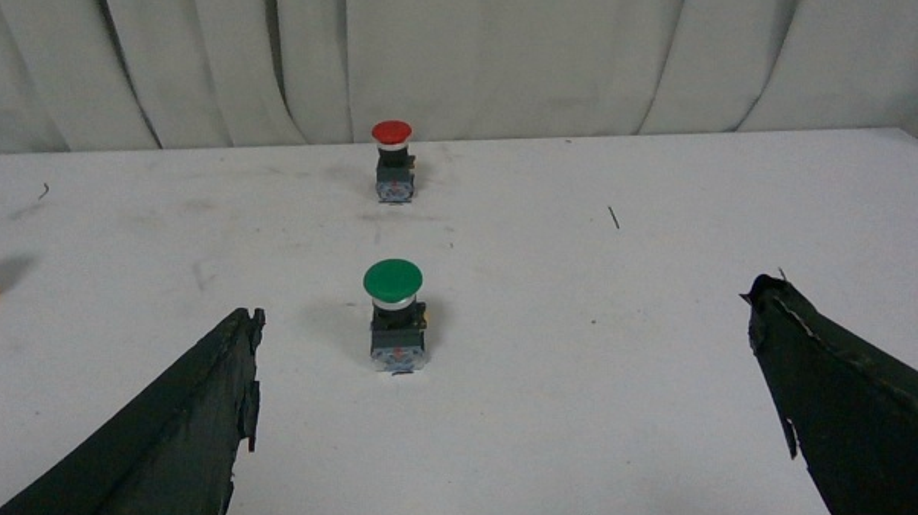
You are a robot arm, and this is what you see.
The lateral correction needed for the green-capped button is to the left.
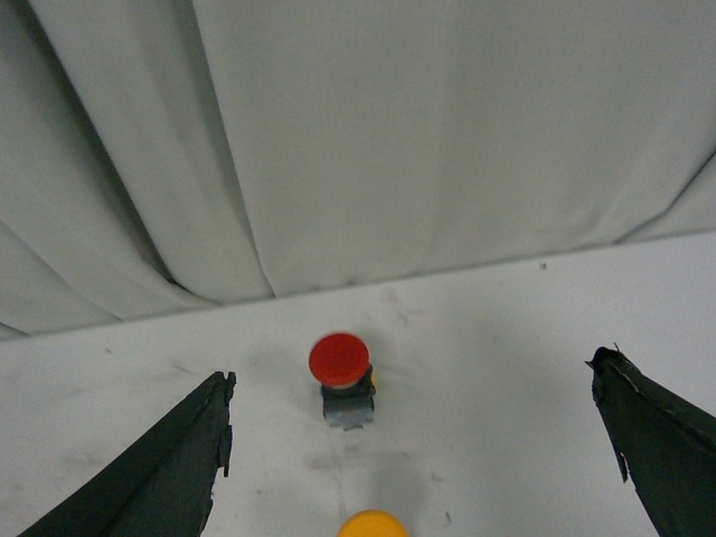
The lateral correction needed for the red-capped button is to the left.
